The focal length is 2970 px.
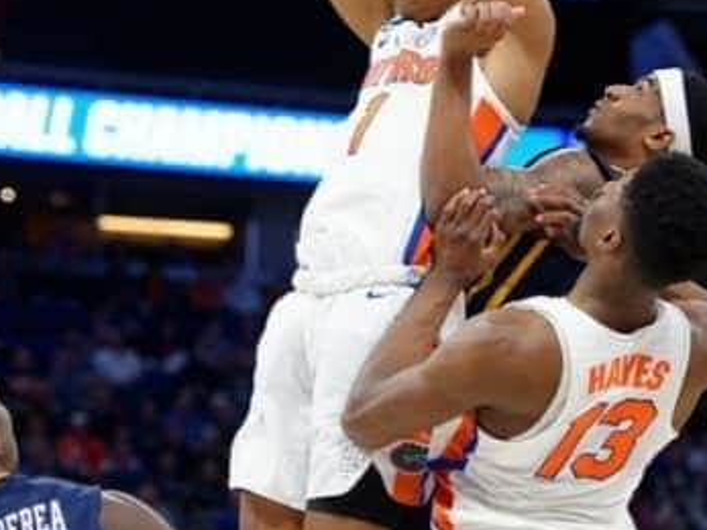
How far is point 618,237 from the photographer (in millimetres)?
6623

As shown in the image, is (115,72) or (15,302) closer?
(15,302)

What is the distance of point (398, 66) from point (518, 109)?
323 millimetres

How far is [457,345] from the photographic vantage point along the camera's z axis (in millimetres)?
6479

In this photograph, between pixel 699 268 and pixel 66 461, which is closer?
pixel 699 268

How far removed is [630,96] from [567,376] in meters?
1.15

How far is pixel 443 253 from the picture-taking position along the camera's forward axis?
6681 millimetres

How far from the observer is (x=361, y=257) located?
7.26 m

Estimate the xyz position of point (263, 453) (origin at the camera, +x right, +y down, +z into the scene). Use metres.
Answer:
(-0.22, 0.46, 7.34)

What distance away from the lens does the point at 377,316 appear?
7.16 m

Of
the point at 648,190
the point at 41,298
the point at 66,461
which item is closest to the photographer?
the point at 648,190

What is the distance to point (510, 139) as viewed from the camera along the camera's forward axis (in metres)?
7.43

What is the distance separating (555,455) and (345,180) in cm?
106

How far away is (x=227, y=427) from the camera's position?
92.6ft

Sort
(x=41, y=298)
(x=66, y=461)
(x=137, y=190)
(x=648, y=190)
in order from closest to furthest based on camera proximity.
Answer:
(x=648, y=190) < (x=66, y=461) < (x=41, y=298) < (x=137, y=190)

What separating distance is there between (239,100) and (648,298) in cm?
2786

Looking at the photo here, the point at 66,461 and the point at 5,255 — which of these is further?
the point at 5,255

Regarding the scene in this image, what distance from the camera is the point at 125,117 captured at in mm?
33654

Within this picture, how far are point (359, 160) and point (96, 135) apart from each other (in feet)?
86.4

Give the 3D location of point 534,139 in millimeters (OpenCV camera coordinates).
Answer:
(2090, -1445, 34224)

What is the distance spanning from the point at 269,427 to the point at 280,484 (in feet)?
0.47

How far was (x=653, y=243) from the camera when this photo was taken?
6554 millimetres

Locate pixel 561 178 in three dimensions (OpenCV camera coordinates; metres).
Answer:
(0.50, -0.21, 7.15)
